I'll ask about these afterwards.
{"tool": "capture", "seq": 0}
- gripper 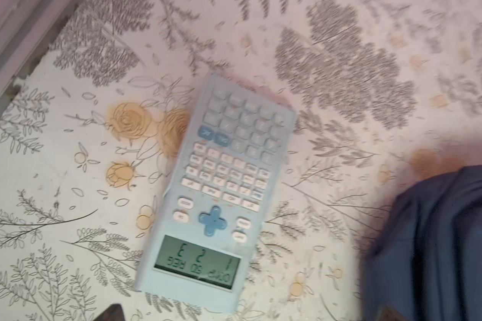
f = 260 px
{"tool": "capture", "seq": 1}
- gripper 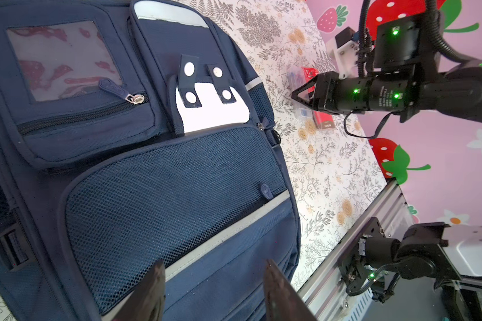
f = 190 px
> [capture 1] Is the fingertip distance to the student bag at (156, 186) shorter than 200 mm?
yes
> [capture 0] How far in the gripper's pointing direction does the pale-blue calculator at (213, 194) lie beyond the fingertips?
109 mm
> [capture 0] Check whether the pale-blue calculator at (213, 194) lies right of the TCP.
no
